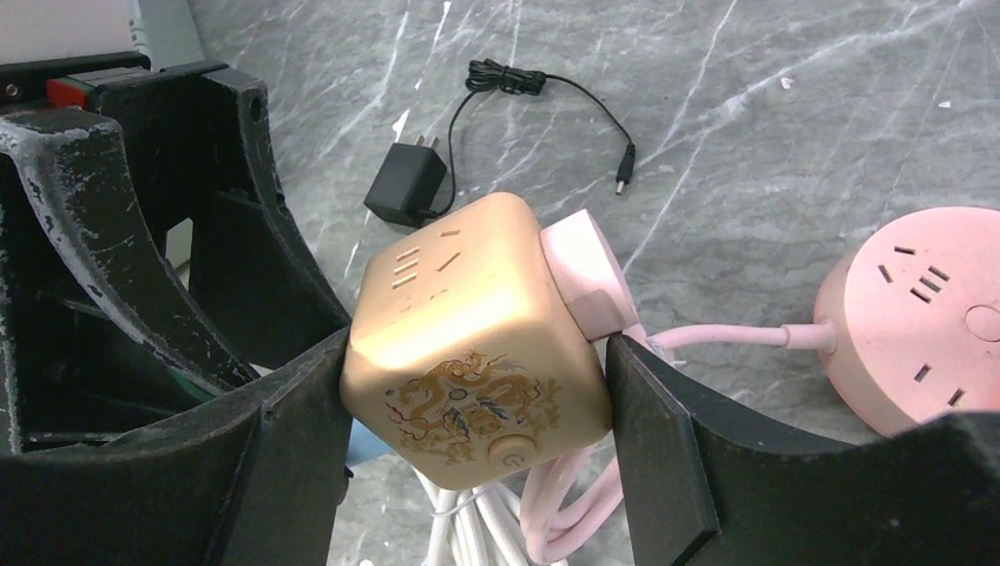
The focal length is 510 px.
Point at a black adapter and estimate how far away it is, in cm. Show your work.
Location: (410, 173)
Opposite edges: (399, 224), (411, 146)
Size in the image = sqrt((411 - 399)^2 + (224 - 146)^2) = 79 px
Real size: about 5.3 cm
Depth = focal length * real size / size in the image = 510 * 5.3 / 79 = 34.2 cm
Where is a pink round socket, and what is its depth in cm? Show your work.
Location: (585, 268)
Opposite edges: (562, 220), (614, 332)
Size in the image = sqrt((614 - 562)^2 + (332 - 220)^2) = 123 px
Real size: about 3.4 cm
Depth = focal length * real size / size in the image = 510 * 3.4 / 123 = 14.1 cm
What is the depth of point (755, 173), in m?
0.282
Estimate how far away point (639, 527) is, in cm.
11.7
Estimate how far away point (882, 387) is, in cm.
19.1
